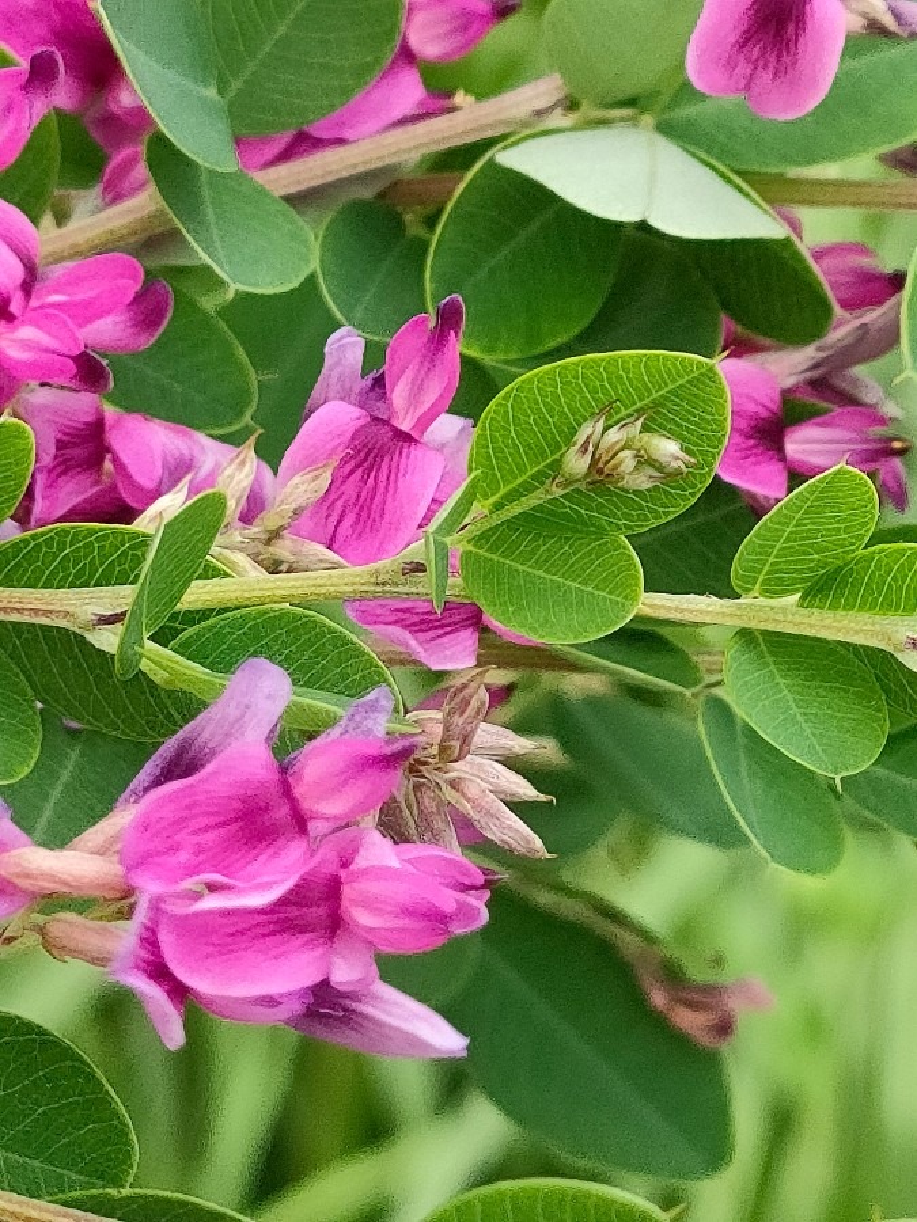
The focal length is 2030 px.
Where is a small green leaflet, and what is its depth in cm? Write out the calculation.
Pixel: (640, 183)
Endpoints: (499, 151), (784, 230)
Apparent span = sqrt((784 - 499)**2 + (230 - 151)**2) = 296 px
Actual span ~ 1.4 cm
Distance = focal length * actual span / apparent span = 2030 * 1.4 / 296 = 9.6 cm
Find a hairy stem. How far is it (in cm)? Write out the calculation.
Pixel: (324, 166)
Endpoints: (42, 251), (564, 93)
Apparent span = sqrt((564 - 42)**2 + (251 - 93)**2) = 545 px
Actual span ~ 2.7 cm
Distance = focal length * actual span / apparent span = 2030 * 2.7 / 545 = 10.1 cm
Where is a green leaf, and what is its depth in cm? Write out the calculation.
Pixel: (586, 1051)
Endpoints: (482, 945), (711, 1173)
Apparent span = sqrt((711 - 482)**2 + (1173 - 945)**2) = 323 px
Actual span ~ 1.9 cm
Distance = focal length * actual span / apparent span = 2030 * 1.9 / 323 = 11.9 cm
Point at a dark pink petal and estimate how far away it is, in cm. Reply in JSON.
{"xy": [218, 832], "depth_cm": 7.8}
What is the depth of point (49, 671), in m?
0.087
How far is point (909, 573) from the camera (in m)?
0.086
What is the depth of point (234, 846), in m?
0.078
